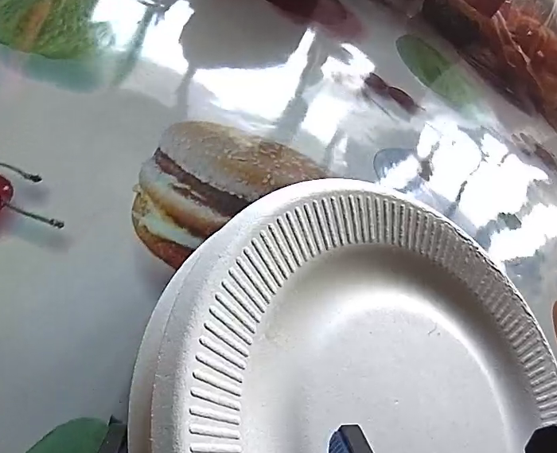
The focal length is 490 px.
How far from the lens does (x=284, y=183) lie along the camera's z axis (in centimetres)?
20.0

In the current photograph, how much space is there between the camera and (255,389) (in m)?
0.121

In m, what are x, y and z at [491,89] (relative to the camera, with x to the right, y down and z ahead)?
(0.195, -0.131, 0.408)

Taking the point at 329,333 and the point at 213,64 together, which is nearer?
the point at 329,333

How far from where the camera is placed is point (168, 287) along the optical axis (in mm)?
122

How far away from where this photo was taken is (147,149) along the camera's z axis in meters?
0.179

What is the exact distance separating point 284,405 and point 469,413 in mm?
80

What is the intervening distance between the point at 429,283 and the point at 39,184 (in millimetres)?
142

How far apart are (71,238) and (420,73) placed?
285mm

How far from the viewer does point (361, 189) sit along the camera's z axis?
6.45 inches

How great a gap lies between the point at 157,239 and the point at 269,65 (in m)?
0.133

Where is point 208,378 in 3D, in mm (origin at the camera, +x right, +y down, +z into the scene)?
(-16, 35, 107)

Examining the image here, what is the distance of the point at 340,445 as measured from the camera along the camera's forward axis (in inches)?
4.24

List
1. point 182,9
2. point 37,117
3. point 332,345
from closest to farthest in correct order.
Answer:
point 332,345 < point 37,117 < point 182,9

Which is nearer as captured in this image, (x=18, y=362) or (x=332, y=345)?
(x=18, y=362)

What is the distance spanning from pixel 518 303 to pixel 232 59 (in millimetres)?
176

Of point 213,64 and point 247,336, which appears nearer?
point 247,336

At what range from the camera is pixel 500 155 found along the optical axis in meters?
0.327

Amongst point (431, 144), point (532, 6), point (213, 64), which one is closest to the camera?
point (213, 64)

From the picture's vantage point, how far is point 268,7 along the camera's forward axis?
29.4cm

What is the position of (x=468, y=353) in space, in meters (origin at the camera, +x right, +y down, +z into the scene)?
(0.074, 0.046, 0.173)

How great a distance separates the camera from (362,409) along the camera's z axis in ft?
0.450

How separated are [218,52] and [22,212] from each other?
13.8 centimetres
